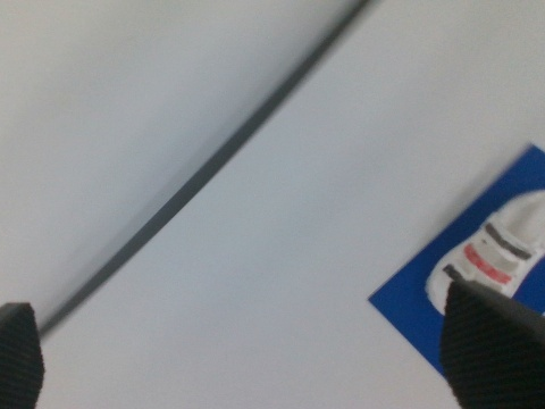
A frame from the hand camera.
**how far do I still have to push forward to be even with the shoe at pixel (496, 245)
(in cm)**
27.7cm

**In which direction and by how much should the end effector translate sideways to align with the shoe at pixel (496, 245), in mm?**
224mm right

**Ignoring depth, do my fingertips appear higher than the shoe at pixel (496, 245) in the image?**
no

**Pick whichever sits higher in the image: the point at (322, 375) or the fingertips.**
the fingertips

